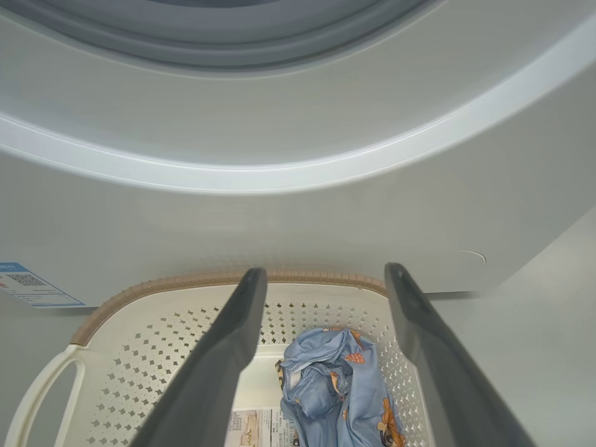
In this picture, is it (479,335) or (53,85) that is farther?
(479,335)

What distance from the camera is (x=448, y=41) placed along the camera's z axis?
0.528 feet

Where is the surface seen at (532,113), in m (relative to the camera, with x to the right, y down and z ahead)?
(0.141, -0.067, 0.174)

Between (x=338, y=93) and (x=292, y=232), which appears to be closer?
(x=338, y=93)

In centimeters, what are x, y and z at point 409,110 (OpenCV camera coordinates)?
(7.1, -7.3, 19.4)

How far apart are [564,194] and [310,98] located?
212mm

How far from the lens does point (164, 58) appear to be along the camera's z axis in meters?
0.168

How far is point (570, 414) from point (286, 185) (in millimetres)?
478

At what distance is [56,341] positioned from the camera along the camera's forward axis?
38.2 cm

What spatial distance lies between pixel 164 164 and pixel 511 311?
0.511m

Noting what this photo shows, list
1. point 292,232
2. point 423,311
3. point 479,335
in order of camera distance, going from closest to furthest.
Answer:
point 423,311, point 292,232, point 479,335

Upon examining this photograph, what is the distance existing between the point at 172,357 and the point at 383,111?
315mm

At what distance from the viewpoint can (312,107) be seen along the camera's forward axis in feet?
0.621

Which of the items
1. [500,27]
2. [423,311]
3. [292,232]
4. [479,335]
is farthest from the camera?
[479,335]

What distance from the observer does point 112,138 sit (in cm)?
20.1

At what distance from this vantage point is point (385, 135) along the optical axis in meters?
0.207

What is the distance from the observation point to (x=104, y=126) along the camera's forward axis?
0.644 ft

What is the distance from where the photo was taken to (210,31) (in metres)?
0.158

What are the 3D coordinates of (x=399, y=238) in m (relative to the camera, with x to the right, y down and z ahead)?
(0.094, 0.014, 0.277)

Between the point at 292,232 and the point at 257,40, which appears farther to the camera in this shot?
the point at 292,232

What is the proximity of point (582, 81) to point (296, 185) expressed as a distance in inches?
7.12

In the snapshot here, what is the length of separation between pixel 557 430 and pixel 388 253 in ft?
1.098

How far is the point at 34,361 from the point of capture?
0.367 metres
